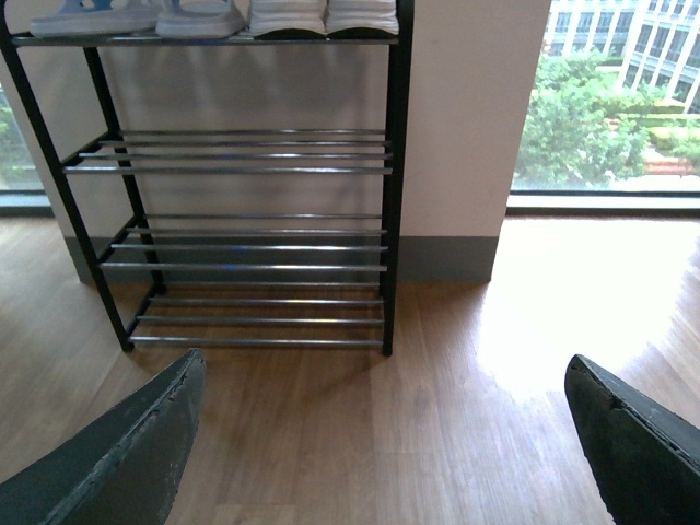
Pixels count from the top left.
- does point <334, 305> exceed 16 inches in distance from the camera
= Yes
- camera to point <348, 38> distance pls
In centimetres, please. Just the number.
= 52.9
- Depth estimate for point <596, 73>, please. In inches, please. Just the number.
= 45.5
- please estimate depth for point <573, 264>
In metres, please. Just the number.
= 1.074
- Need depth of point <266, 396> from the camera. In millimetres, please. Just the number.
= 733
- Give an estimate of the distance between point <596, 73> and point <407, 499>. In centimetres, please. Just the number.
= 116.5
